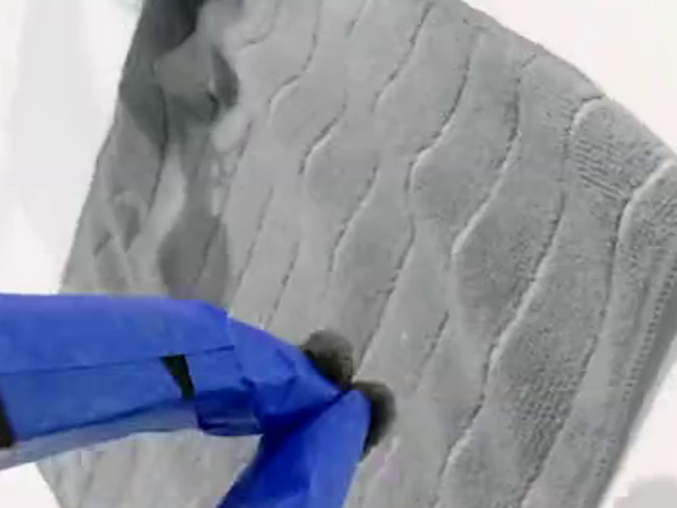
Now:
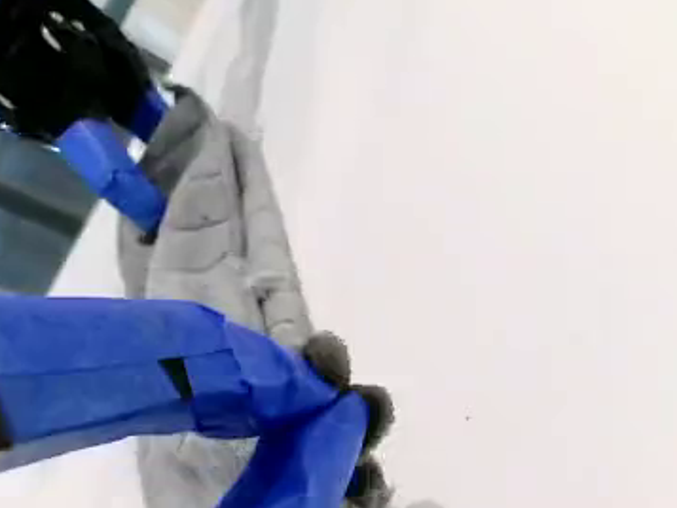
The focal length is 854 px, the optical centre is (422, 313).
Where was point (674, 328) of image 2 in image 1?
out of view
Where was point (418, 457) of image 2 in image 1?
out of view
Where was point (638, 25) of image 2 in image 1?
out of view
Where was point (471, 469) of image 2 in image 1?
out of view
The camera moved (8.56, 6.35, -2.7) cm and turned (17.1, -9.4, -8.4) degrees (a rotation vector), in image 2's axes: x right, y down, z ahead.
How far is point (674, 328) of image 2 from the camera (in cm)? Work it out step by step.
In image 1: out of view, so can't triangulate
Depth ≈ 15.0 cm
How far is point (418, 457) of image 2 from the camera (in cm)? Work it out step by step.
In image 1: out of view, so can't triangulate
Depth ≈ 19.6 cm
